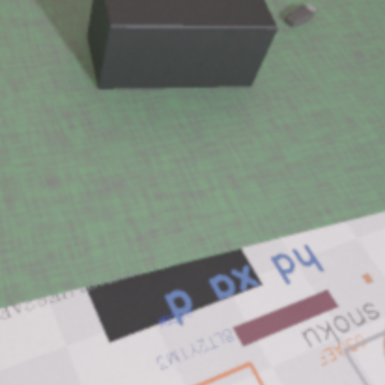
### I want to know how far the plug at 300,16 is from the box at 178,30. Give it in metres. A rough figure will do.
Straight line: 0.13 m.

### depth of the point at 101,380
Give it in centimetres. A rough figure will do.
That's 26 cm.

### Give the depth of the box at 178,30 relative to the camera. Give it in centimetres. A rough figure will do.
Depth: 32 cm.

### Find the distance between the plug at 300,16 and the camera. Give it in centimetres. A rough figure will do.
That's 42 cm.

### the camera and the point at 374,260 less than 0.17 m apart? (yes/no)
no

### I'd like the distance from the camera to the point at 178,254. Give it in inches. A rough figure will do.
Around 12 in.

